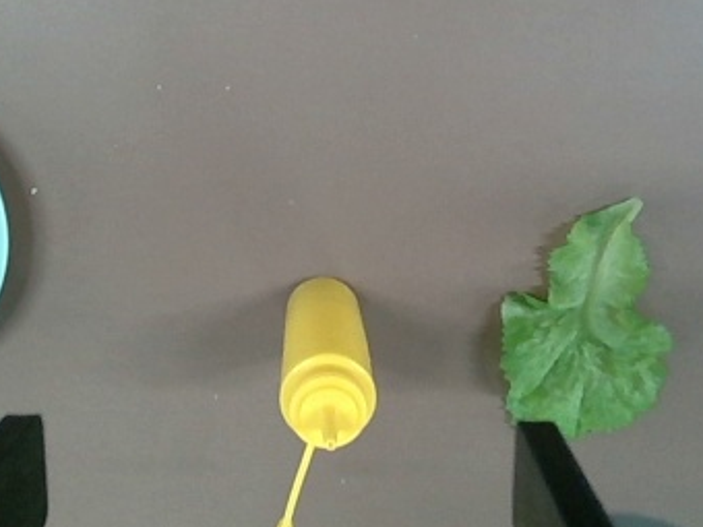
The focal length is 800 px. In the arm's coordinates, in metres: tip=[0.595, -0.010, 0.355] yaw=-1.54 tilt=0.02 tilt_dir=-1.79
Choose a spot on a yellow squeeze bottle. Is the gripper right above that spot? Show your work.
Yellow squeeze bottle: pixel (327, 362)
Going straight down, the gripper lands at: (305, 173)
Offset right in the picture ≈ 0.011 m
Offset up in the picture ≈ -0.074 m
Picture right, in the arm's axes = (cos(yaw), sin(yaw)) = (cos(-1.54), sin(-1.54)) = (0.031, -1.000)
Picture up, in the arm's axes = (-sin(yaw), cos(yaw)) = (1.000, 0.031)
Move = offset right · picture right + offset up · picture up = 0.011 · (0.031, -1.000) + (-0.074) · (1.000, 0.031) = (-0.074, -0.013) m
New position = tip + move = (0.595, -0.010) + (-0.074, -0.013) = (0.521, -0.023) m
Distance to move = √((-0.074)² + (-0.013)²) = 0.075 m
Lined up (within 0.02 m)? 0.075 ≥ 0.02, so no
